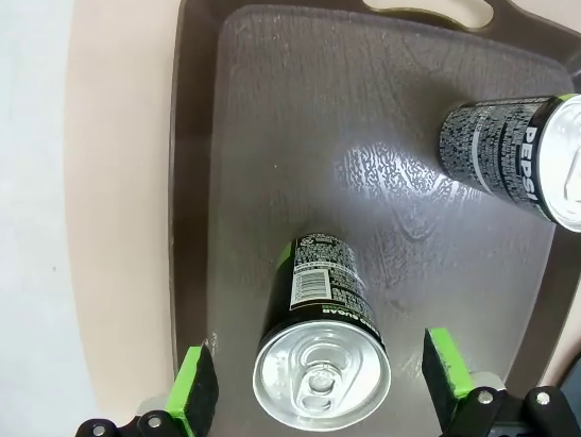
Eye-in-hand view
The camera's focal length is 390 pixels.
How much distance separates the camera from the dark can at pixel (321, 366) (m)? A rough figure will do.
0.13 m
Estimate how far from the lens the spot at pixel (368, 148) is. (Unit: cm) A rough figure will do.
23 cm
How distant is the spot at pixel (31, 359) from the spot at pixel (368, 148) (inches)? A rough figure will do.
14 in
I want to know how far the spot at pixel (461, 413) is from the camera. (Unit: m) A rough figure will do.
0.08 m
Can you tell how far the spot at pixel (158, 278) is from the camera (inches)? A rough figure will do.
10 in
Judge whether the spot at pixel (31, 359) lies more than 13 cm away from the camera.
yes
